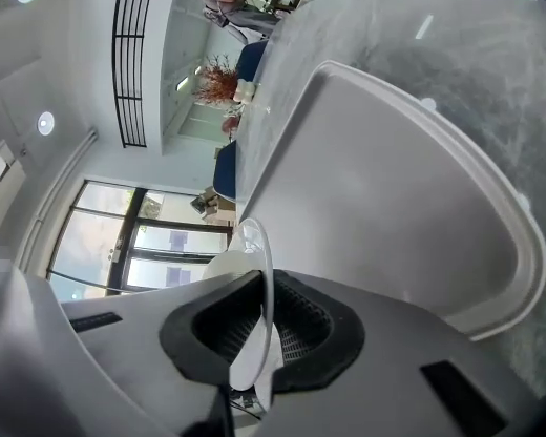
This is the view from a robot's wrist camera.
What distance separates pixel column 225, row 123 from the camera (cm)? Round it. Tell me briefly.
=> Roughly 502 centimetres.
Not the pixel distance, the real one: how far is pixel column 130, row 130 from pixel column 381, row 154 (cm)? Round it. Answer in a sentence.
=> I'd say 541 centimetres.
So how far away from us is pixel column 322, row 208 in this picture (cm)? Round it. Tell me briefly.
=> Depth: 16 centimetres.
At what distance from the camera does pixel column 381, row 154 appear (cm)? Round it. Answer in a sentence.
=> I'd estimate 10 centimetres.
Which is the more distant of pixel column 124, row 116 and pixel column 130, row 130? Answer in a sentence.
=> Pixel column 130, row 130, it's more distant.
